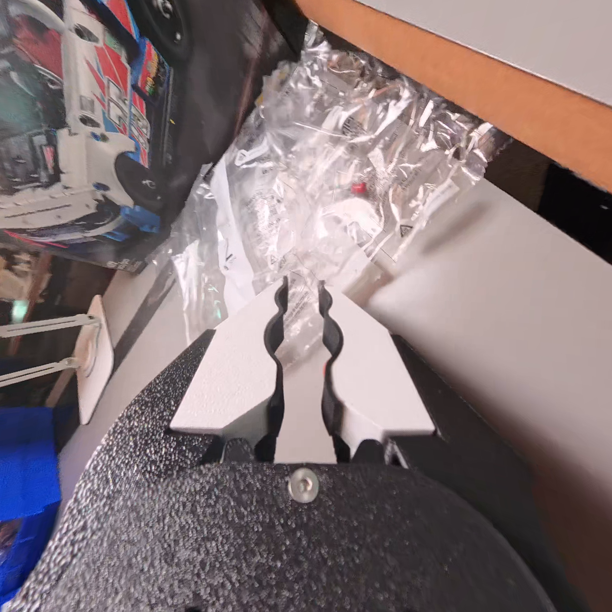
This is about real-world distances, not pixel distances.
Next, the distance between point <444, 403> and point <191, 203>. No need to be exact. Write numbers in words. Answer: thirty-one centimetres
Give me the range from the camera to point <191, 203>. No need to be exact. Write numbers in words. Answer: twenty-nine centimetres
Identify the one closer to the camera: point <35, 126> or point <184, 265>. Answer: point <35, 126>
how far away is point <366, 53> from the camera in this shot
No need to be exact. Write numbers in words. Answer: sixteen centimetres
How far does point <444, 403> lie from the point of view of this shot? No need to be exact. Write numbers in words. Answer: seven centimetres
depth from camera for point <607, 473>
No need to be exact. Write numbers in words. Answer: nine centimetres
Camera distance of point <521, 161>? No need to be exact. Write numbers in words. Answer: eleven centimetres
